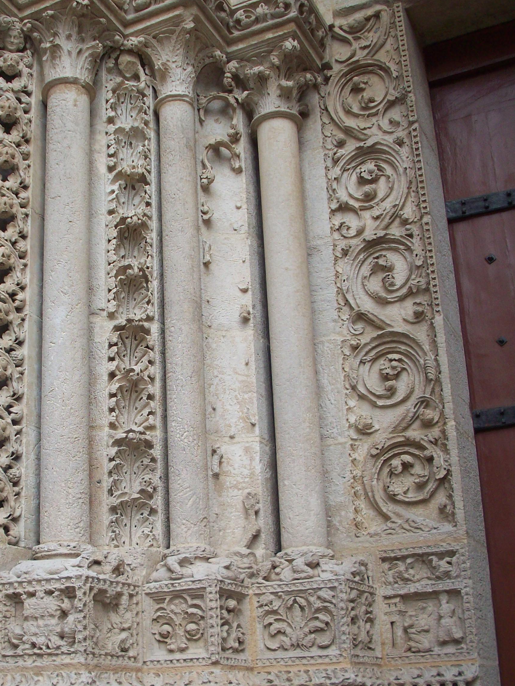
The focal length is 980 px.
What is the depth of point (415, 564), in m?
3.551
